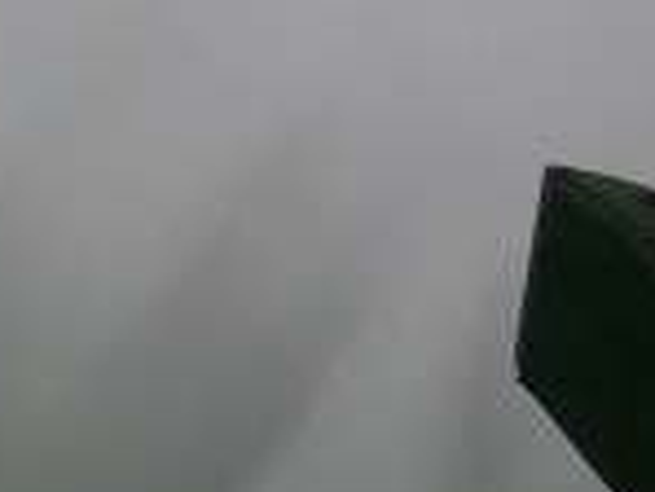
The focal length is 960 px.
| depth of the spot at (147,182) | 13.0cm |
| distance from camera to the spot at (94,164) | 12.8cm |
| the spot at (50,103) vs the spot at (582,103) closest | The spot at (50,103) |
